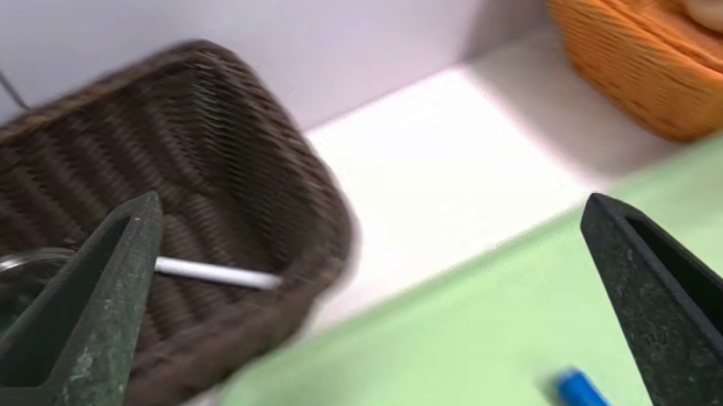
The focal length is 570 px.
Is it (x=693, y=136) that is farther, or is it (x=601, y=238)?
(x=693, y=136)

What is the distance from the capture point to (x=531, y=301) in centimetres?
31.8

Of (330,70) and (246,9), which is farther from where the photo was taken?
(330,70)

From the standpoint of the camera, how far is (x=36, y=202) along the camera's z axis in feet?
1.115

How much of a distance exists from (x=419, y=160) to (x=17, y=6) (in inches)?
10.12

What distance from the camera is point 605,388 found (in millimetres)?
284

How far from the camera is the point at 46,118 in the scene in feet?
1.032

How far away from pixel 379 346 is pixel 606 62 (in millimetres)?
237

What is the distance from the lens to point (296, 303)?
0.763 feet

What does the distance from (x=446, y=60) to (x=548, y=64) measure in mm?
76

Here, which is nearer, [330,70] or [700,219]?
[700,219]

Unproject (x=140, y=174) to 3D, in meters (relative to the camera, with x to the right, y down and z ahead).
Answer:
(-0.146, -0.019, 0.366)

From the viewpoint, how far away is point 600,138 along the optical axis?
392mm

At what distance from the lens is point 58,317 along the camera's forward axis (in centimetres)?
8.2

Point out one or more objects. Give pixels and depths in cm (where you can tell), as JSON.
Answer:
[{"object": "thin white pen", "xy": [219, 274], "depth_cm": 34.4}, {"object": "glass cup", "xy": [3, 289]}]

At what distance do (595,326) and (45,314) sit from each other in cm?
28.5

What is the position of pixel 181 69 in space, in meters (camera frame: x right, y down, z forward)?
(-0.108, -0.080, 0.336)

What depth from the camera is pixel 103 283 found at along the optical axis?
8.9 cm
